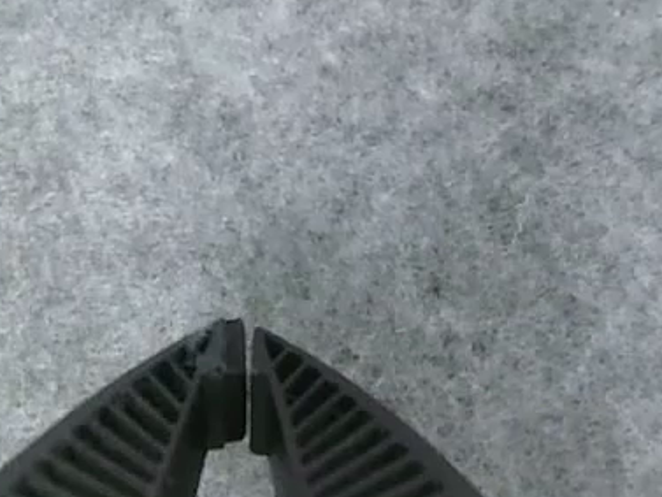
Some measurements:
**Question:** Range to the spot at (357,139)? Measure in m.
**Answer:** About 0.153 meters.

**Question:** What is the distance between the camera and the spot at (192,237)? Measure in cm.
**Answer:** Maybe 14.9 centimeters.

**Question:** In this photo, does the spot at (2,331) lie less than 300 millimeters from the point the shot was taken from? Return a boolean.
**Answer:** true

